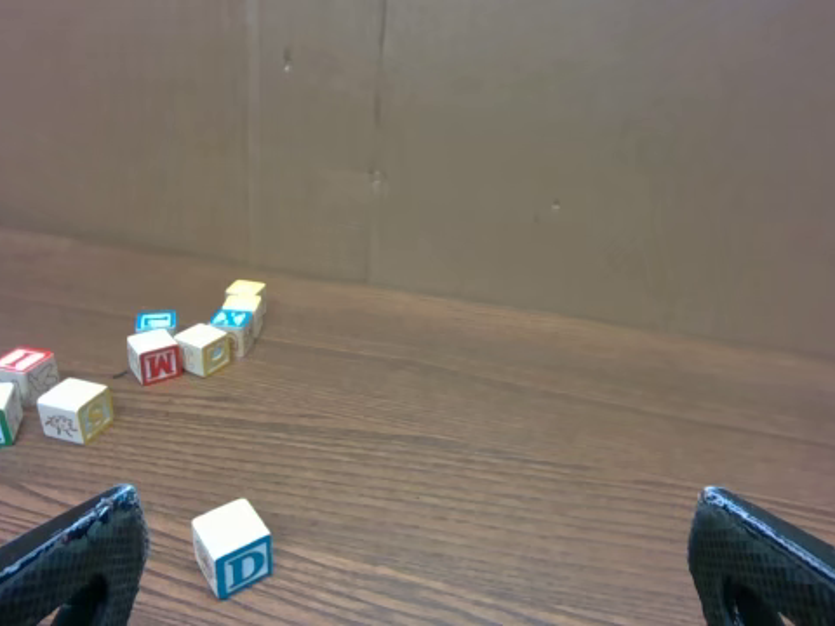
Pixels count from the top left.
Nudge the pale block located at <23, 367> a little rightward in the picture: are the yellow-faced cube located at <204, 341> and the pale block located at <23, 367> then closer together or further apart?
closer together
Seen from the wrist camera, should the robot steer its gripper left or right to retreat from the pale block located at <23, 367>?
right
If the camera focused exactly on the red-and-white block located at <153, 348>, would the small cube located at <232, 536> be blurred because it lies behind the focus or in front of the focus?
in front of the focus
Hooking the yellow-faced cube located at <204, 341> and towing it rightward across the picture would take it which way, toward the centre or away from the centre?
toward the centre
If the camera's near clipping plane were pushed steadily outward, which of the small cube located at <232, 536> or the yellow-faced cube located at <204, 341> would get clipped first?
the small cube
